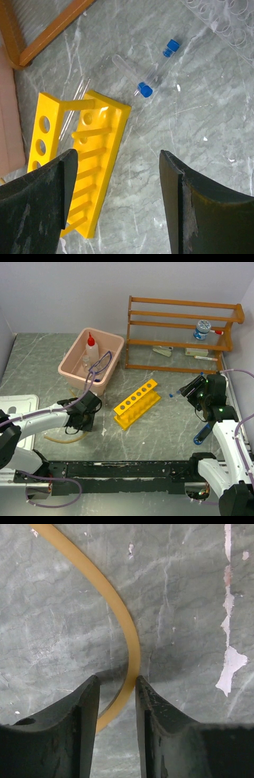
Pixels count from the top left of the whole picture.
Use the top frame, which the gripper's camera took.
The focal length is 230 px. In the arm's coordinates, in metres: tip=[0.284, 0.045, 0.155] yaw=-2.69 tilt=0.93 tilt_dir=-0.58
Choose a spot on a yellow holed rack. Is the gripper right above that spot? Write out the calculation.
Yellow holed rack: at (102, 132)
Going straight down, the gripper lands at: (193, 130)
Error right in the image: about -0.115 m
Error up in the image: about -0.008 m
Image right, in the arm's axes = (cos(yaw), sin(yaw)) = (cos(-2.69), sin(-2.69)) = (-0.900, -0.436)
Image up, in the arm's axes = (-sin(yaw), cos(yaw)) = (0.436, -0.900)
Move = error right * image right + error up * image up = -0.115 * (-0.900, -0.436) + (-0.008) * (0.436, -0.900) = (0.100, 0.057) m
Goal = tip + move = (0.284, 0.045) + (0.100, 0.057) = (0.384, 0.102) m
Distance to move = sqrt(0.100^2 + 0.057^2) = 0.115 m
Lined up (within 0.02 m)? 0.115 >= 0.02, so no
